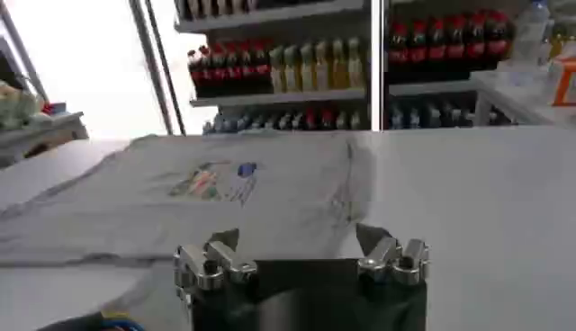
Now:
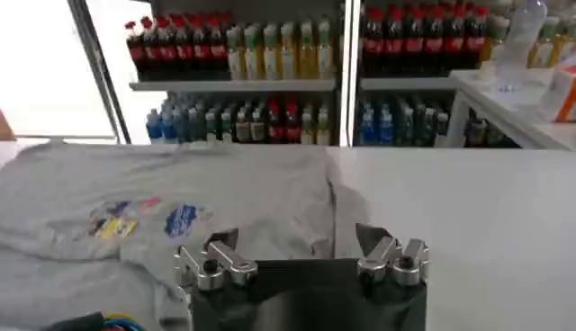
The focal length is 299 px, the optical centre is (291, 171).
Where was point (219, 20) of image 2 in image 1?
[263, 44]
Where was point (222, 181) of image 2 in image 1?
[270, 154]
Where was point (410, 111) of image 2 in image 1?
[437, 113]
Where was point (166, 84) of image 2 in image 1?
[220, 99]
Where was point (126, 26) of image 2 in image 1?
[188, 54]
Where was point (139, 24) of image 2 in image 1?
[198, 52]
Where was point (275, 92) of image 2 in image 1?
[312, 101]
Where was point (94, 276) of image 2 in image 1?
[192, 202]
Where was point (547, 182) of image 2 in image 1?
[524, 145]
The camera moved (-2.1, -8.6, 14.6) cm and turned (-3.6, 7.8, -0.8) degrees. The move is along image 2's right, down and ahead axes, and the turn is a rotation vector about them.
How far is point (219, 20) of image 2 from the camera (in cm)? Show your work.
Same point in image 1: (263, 44)
Lens distortion: small
Without the rotation = (263, 44) rotated by (3.6, -7.8, 0.8) degrees = (222, 17)
Disparity in x = 222 - 219 = 3 px, too small to triangulate
Depth by eye: about 119.6 cm
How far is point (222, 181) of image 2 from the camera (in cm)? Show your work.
Same point in image 1: (270, 154)
Lens distortion: small
Without the rotation = (270, 154) rotated by (3.6, -7.8, 0.8) degrees = (229, 134)
Disparity in y = 134 - 181 = -47 px
Pixels from centre = 134 - 171 = -37 px
Depth = (focal length * move down - pixels from centre * move ahead) / disparity = (299 * (-8.6) - (-37) * 14.6) / (-47) = (-2571.4 - (-540.2)) / (-47) = -2031.2 / (-47) = 43.2 cm
